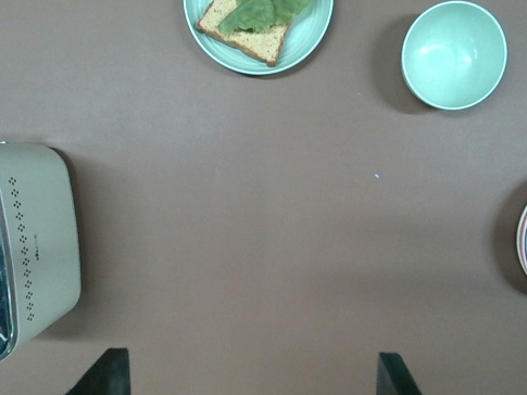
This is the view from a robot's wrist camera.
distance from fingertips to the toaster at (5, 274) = 0.40 meters.
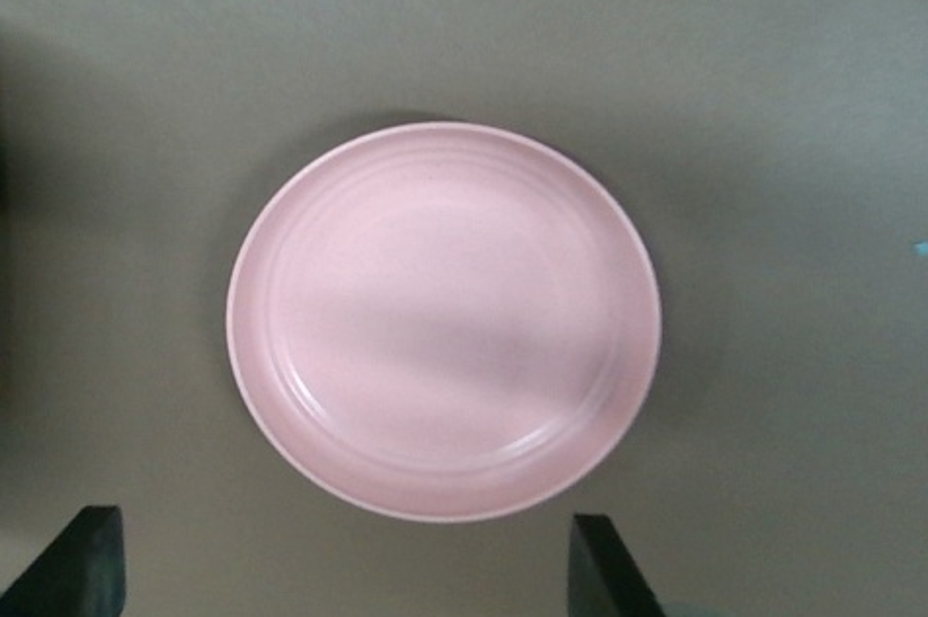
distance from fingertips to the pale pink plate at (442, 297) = 0.21 meters.
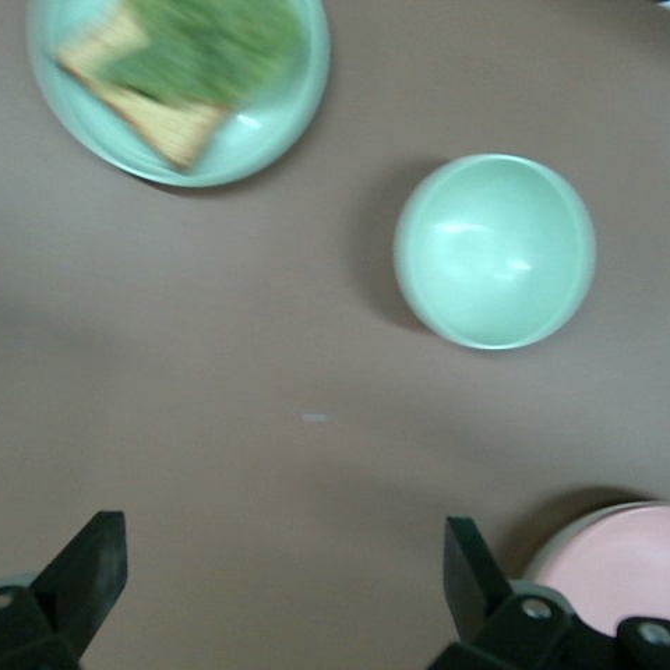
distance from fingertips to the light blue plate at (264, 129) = 0.32 meters.
